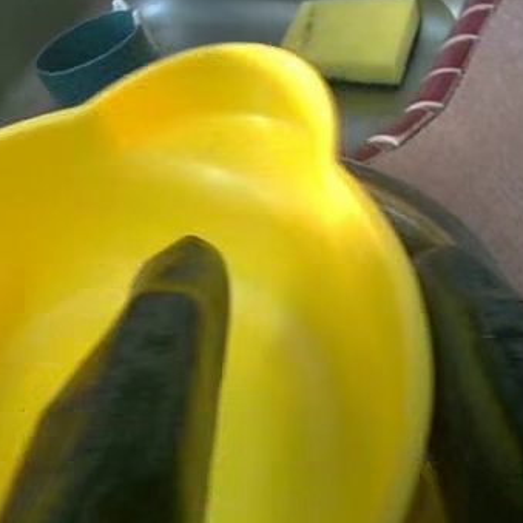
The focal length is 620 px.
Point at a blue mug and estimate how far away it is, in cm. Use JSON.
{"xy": [122, 50], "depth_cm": 38.6}
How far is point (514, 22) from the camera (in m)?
0.216
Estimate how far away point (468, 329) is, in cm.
7.3
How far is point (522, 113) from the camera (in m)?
0.186
